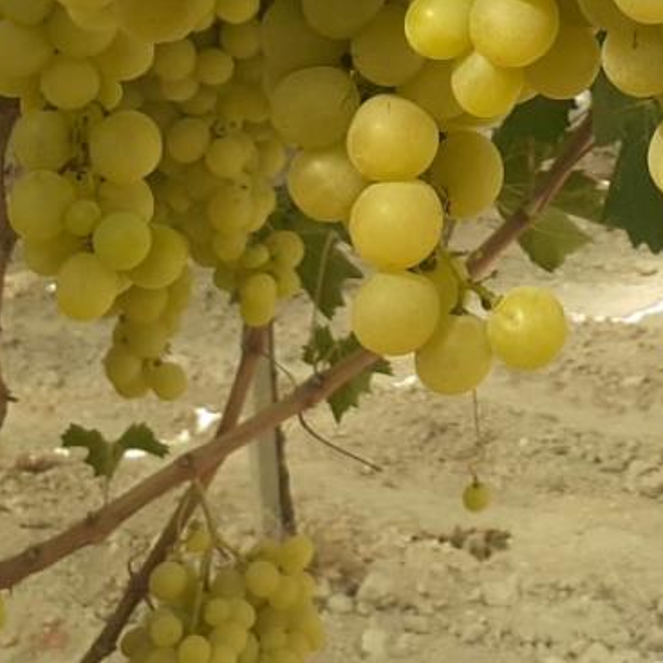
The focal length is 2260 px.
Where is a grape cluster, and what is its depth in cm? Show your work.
Location: (230, 606)
Edges: (123, 636), (313, 591)
Apparent span = √((313 − 123)² + (636 − 591)²) = 195 px
Physical span ≈ 10.0 cm
Depth = focal length × physical span / apparent span = 2260 × 10.0 / 195 = 115.9 cm
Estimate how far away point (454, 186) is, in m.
0.56
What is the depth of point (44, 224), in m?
0.81
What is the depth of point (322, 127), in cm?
55.4
